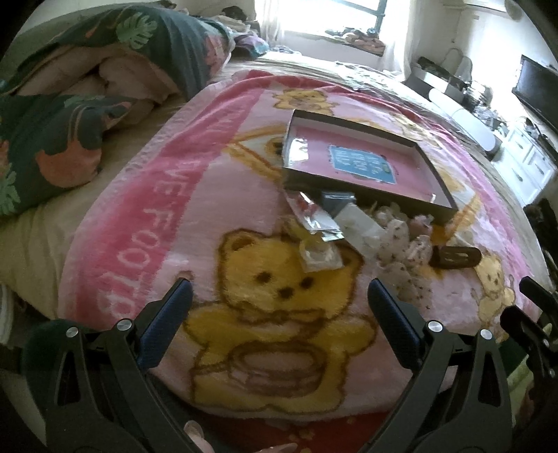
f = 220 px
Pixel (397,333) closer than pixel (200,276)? yes
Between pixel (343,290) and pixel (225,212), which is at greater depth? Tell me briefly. Probably pixel (225,212).
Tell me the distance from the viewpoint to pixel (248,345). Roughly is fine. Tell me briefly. Looks like 17 centimetres.
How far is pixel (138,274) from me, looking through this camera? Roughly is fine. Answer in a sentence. That's 19 centimetres.
